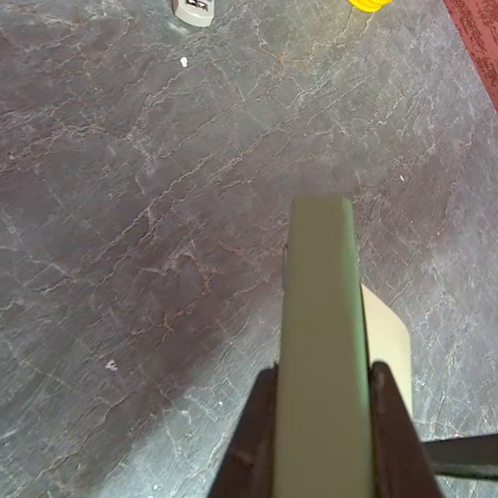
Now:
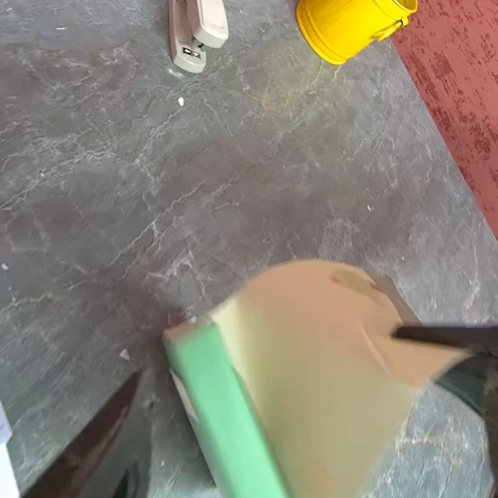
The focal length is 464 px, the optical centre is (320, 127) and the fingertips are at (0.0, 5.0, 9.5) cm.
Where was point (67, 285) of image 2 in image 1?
[42, 289]
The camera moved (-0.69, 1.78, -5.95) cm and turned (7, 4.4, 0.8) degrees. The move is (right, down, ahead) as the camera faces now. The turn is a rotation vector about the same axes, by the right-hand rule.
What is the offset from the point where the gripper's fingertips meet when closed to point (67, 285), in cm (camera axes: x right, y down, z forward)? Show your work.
Match in image 1: (42, 289)
Lens distortion: small
With the camera's turn undone = (42, 289) rotated by (-7, -4.4, -0.8) degrees = (-23, 371)
Disparity in x = -23 − 67 = -90 px
Pixels from centre = -23 − 320 = -343 px
Depth = (focal length × move right − pixels from centre × move ahead) ÷ disparity = (464 × (-0.69) − (-343) × (-5.95)) ÷ (-90) = (-320.16 − 2040.85) ÷ (-90) = -2361.01 ÷ (-90) = 26.2 cm
Right of the camera ≈ -14.3 cm
Down from the camera ≈ 8.4 cm
From the fingertips = (right, down, depth) − fingertips = (-14.3, 8.4, 26.2) − (0.0, 5.0, 9.5) = (-14.3, 3.4, 16.7) cm
Is that point where the fingertips would close? no
